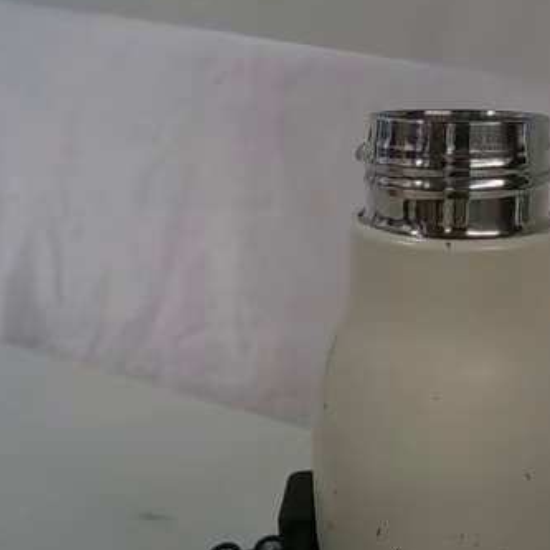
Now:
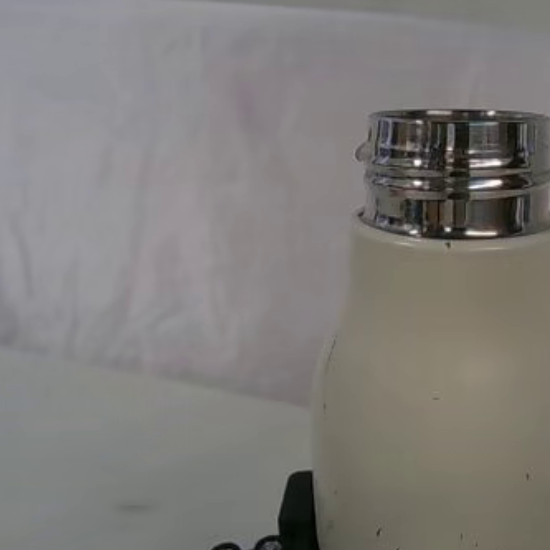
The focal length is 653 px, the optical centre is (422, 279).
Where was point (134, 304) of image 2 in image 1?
[159, 319]
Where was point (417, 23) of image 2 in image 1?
[457, 74]
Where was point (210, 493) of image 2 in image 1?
[226, 508]
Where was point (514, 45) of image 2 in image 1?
[548, 101]
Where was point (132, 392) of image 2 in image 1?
[153, 404]
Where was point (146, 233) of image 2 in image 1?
[178, 251]
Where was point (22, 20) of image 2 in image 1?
[82, 41]
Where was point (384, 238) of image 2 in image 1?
moved
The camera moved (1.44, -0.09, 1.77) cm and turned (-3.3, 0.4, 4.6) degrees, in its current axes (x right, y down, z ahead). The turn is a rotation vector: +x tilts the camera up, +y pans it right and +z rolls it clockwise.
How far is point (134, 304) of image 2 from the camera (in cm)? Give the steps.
Same point in image 1: (159, 319)
Lens distortion: small
Corrected for the turn = (159, 319) rotated by (3.3, -0.4, -4.6) degrees = (157, 303)
Parallax in x = 157 - 134 = 23 px
Pixels from centre = 157 - 422 = -265 px
Depth = (focal length × move right - pixels from centre × move ahead) / parallax = (653 × 1.44 - (-265) × 1.77) / 23 = (940.32 - (-469.05)) / 23 = 1409.37 / 23 = 61.3 cm
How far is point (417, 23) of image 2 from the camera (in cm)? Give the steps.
Same point in image 1: (457, 74)
Lens distortion: small
Corrected for the turn = (457, 74) rotated by (3.3, -0.4, -4.6) degrees = (435, 30)
Parallax in x = 435 - 417 = 18 px
Pixels from centre = 435 - 422 = 13 px
Depth = (focal length × move right - pixels from centre × move ahead) / parallax = (653 × 1.44 - 13 × 1.77) / 18 = (940.32 - 23.01) / 18 = 917.31 / 18 = 51.0 cm
